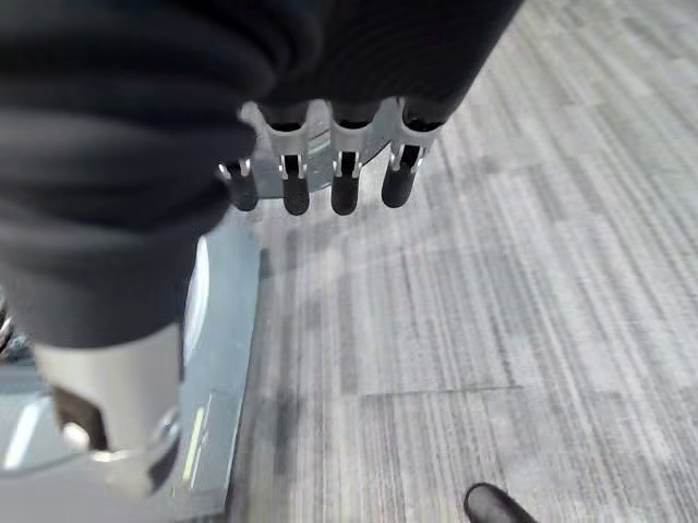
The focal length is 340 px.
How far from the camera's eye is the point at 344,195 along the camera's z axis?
198mm

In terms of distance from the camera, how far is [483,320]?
0.545 meters

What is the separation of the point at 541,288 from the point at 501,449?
0.828 feet

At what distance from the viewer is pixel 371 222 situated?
2.360ft

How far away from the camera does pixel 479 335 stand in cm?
53.6

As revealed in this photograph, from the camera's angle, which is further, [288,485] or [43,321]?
[288,485]

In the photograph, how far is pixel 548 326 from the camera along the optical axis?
51.4cm

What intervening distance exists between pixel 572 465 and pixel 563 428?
4.3cm

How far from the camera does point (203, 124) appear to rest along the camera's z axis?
62 millimetres

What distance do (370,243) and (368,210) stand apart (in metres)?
0.089

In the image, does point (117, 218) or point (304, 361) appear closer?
point (117, 218)

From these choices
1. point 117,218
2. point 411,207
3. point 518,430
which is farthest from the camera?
point 411,207

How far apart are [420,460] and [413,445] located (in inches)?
0.82

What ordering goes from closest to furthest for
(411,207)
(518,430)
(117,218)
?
(117,218), (518,430), (411,207)

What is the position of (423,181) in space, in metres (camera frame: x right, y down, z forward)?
(0.176, -0.213, 0.730)

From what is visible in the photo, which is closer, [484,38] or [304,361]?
[484,38]

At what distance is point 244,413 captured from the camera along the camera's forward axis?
59.7 cm

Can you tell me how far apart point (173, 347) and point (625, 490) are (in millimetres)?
553

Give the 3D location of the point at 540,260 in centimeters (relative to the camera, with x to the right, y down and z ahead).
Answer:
(32.9, -3.3, 56.7)

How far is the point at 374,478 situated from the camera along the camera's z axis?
19.58 inches

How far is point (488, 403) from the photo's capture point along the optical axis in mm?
491

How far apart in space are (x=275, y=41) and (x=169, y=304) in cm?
5.7

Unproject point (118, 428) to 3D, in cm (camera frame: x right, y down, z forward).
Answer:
(-5.4, 3.6, 8.3)
